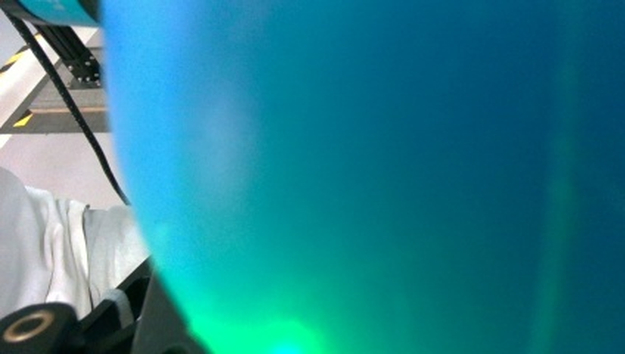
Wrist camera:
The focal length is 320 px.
Is it more than 630 millimetres from the camera to the spot at pixel (27, 158)? Answer yes or no.
Answer:
yes
Q: distance between the spot at pixel (15, 224) and the spot at pixel (50, 177)? A rough figure will do. Say it as you would aloud.
Answer:
one thousand two hundred thirteen millimetres
So how far is the spot at pixel (36, 257) from the spot at pixel (27, 158)? A rough figure will do. Say it as you would aloud.
Answer:
one thousand four hundred twelve millimetres
I'd like the distance from the camera to the spot at pixel (36, 257). A rough figure will do. Say it as you would aloud.
Answer:
three hundred twenty-seven millimetres
Need depth of the spot at pixel (15, 224) from the camera. A rough figure will do. Say it as you would aloud.
Answer:
three hundred thirty millimetres
